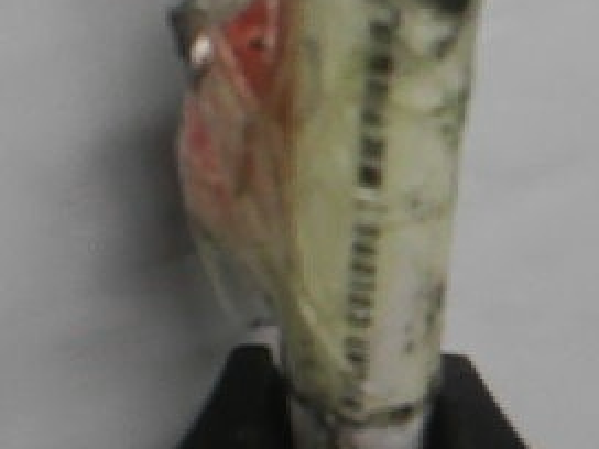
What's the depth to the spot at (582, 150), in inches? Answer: 5.7in
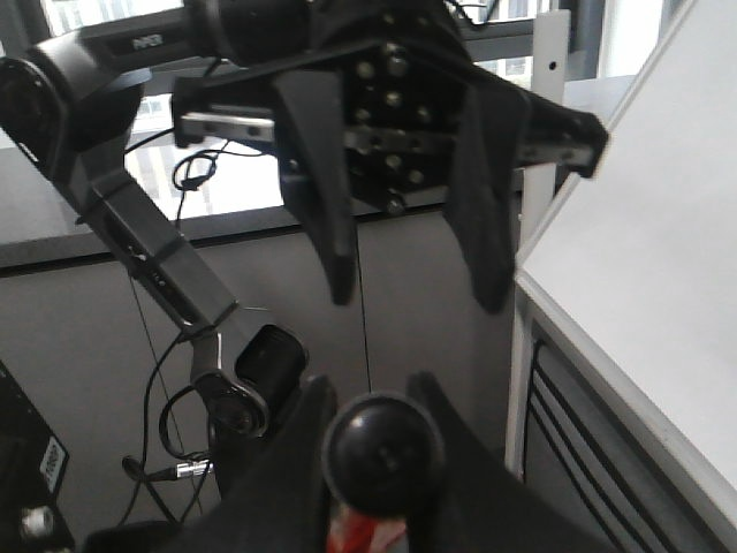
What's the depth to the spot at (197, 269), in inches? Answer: 19.9in
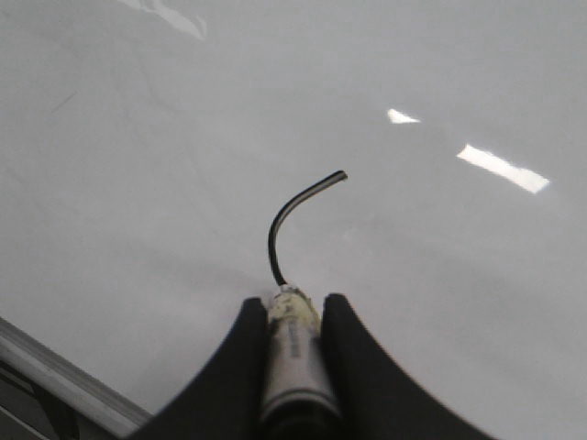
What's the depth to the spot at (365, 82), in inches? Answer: 6.9in
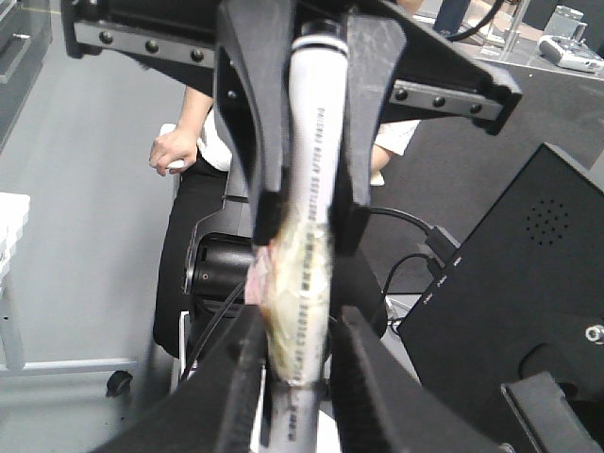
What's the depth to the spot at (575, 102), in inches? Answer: 53.2in
